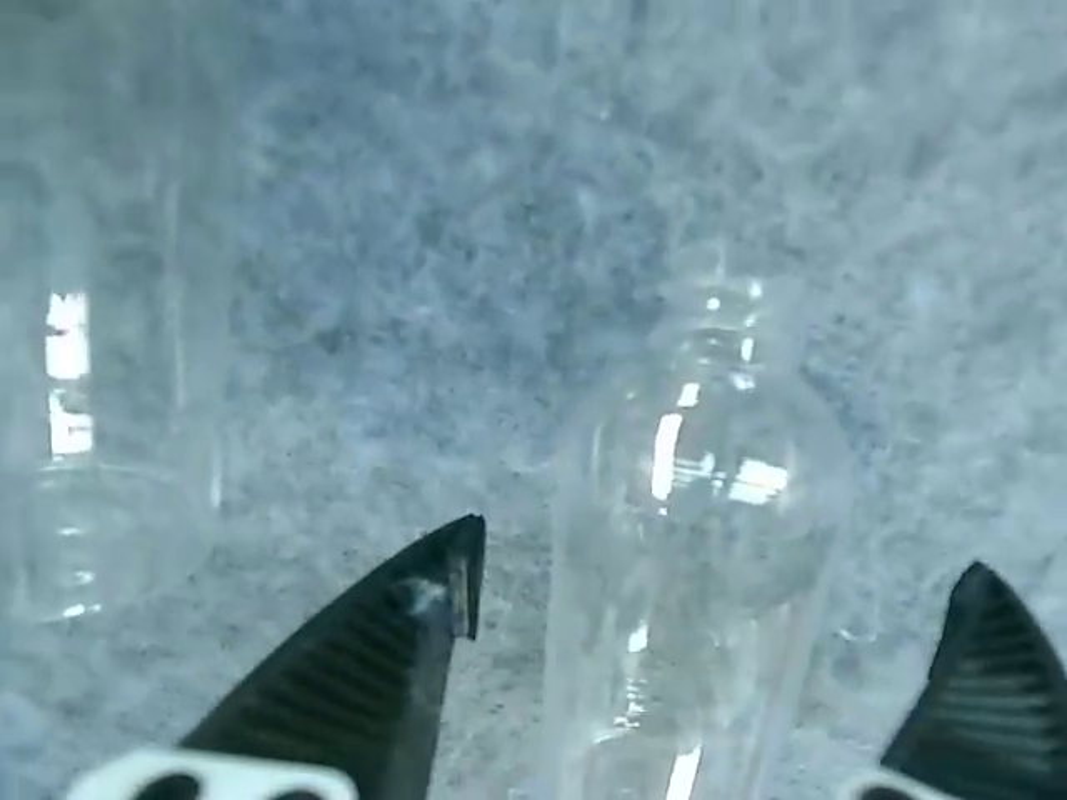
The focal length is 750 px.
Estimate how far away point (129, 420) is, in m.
0.134
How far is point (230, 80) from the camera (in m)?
0.110
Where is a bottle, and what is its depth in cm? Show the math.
Pixel: (702, 504)
Endpoints: (553, 516), (841, 531)
Size in the image = sqrt((841 - 553)^2 + (531 - 516)^2) = 288 px
Actual size ≈ 5.2 cm
Depth = focal length * actual size / size in the image = 750 * 5.2 / 288 = 13.5 cm
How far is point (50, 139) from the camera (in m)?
0.115
